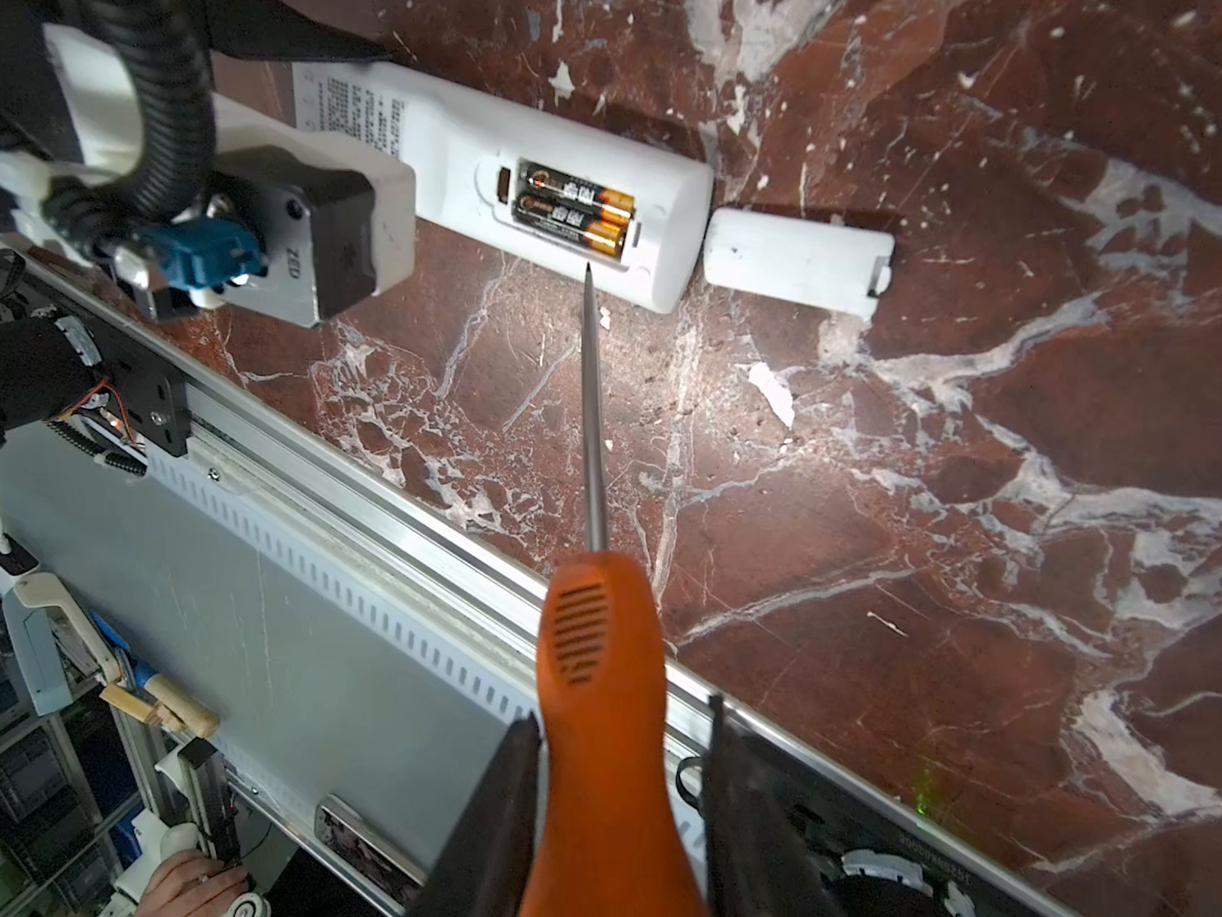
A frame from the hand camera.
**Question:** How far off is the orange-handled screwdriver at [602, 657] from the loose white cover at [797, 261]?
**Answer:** 146 millimeters

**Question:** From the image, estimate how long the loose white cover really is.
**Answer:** 62 millimeters

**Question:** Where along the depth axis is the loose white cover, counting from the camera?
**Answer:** 187 millimeters

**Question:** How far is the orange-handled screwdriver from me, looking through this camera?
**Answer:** 87 millimeters

